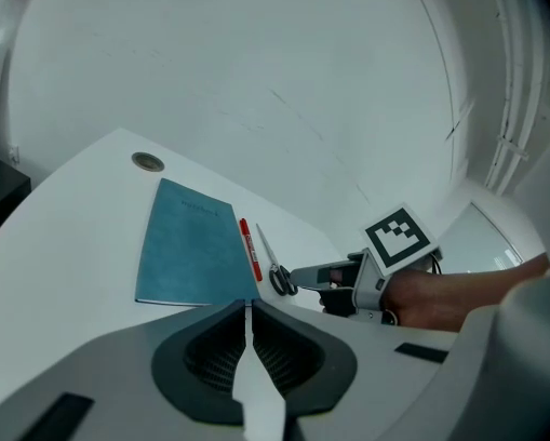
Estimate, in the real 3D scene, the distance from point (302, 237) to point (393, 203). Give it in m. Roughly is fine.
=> ~1.21 meters
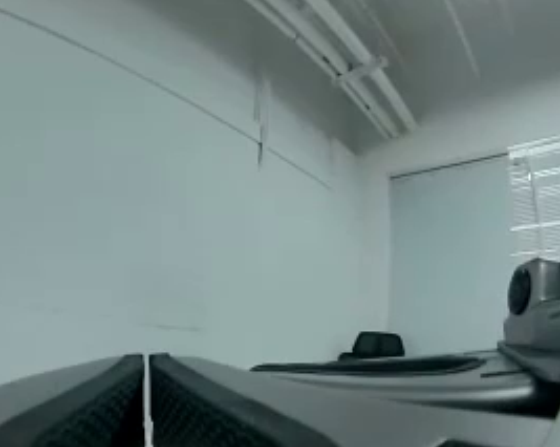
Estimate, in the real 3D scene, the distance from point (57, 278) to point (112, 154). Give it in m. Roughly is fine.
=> ~0.54 meters
